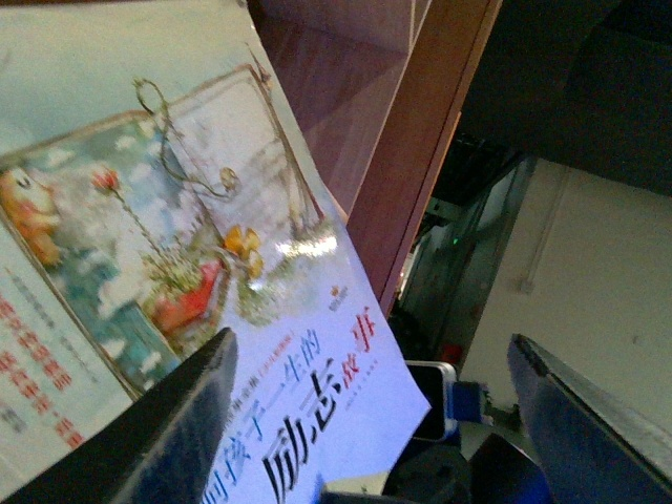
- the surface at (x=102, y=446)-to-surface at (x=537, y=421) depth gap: 2.5 centimetres
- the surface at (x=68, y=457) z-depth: 6.2 centimetres
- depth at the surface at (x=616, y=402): 7.8 centimetres
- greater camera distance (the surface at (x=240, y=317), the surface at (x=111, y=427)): the surface at (x=240, y=317)
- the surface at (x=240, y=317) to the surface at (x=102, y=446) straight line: 8.6 centimetres
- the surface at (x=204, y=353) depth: 9.0 centimetres
